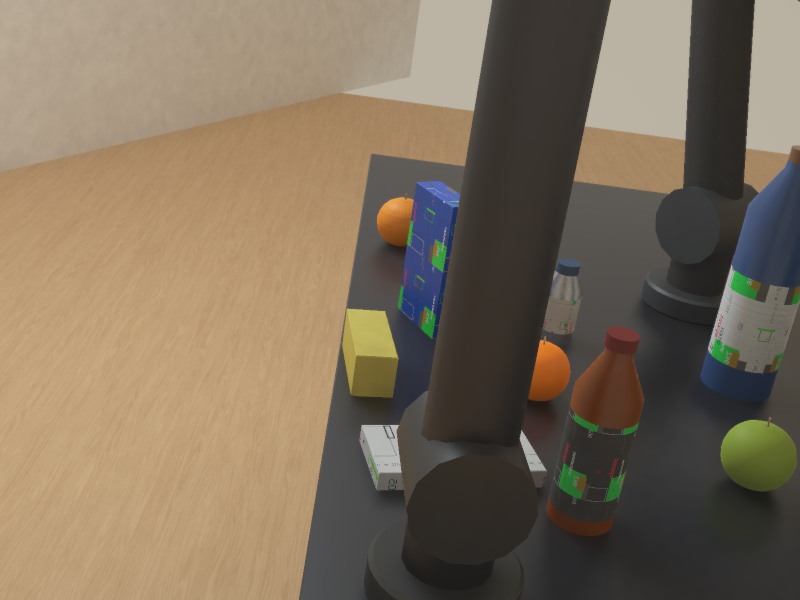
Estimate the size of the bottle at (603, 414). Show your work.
Real size ≈ 20.2 cm
Endpoints: (574, 533), (625, 328)
Apparent size = √((625 − 574)² + (533 − 328)²) = 211 px
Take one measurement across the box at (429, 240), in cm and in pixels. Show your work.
Real size ≈ 18.8 cm
Endpoints: (417, 325), (439, 181)
Apparent size = √((439 − 417)² + (325 − 181)²) = 146 px
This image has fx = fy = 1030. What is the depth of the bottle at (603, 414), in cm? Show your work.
Distance from the camera = focal length × real size / apparent size = 1030 × 20.2 / 211 = 98.6 cm
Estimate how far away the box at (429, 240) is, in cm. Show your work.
Distance from the camera = focal length × real size / apparent size = 1030 × 18.8 / 146 = 132.6 cm
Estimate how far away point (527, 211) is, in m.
0.694
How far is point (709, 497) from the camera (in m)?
1.064
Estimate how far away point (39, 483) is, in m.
2.076
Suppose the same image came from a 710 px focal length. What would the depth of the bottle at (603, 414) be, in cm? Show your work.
Distance from the camera = focal length × real size / apparent size = 710 × 20.2 / 211 = 68.0 cm
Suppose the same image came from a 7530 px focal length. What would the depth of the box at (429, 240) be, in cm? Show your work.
Distance from the camera = focal length × real size / apparent size = 7530 × 18.8 / 146 = 969.6 cm
